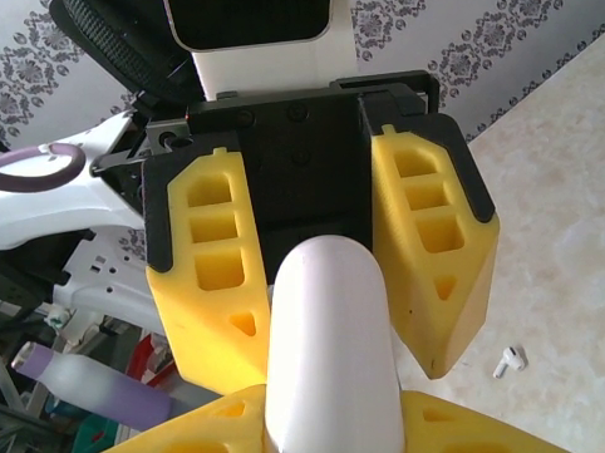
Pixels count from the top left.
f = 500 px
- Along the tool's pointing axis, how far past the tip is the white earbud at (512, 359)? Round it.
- 29 centimeters
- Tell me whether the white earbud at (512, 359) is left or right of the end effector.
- Right
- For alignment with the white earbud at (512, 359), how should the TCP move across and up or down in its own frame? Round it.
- Right 16 centimeters / down 23 centimeters
